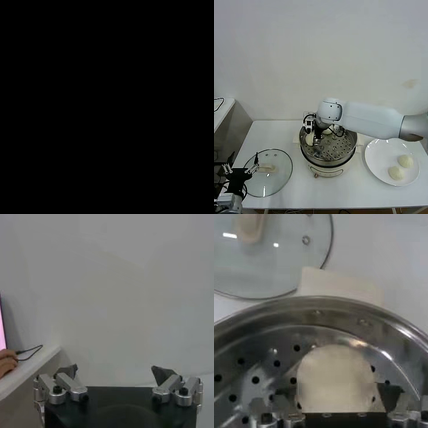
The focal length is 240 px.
Question: Which is more close to camera, the spot at column 242, row 277 or the spot at column 401, row 361?
Answer: the spot at column 401, row 361

Question: Which would the camera see as farther away: the spot at column 319, row 325 or the spot at column 339, row 264?
Answer: the spot at column 339, row 264

Question: I'd like the distance from the camera to the spot at column 254, row 312. [millimetres]
Answer: 211 mm

Question: Is the spot at column 268, row 274 less than 200 mm out from the lens?
Answer: no

Question: Is the spot at column 386, row 225 in excess of 1100 mm from the lens?
Answer: no

